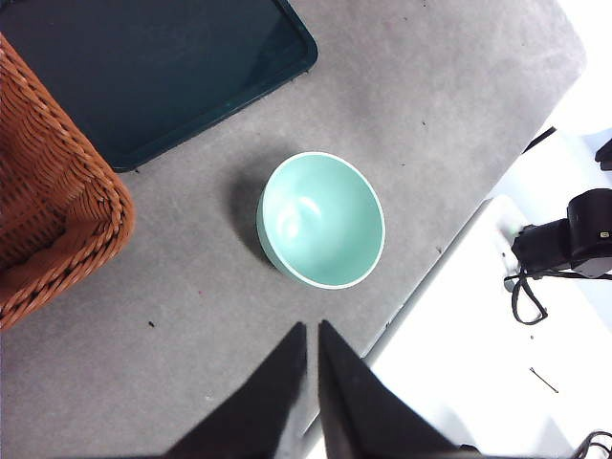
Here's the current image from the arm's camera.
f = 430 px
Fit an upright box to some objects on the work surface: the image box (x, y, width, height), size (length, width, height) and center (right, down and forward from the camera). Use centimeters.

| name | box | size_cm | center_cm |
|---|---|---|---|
| mint green cup | [256, 152, 129, 138] | [12.3, 11.4, 4.9] | [0.8, -0.5, 39.5] |

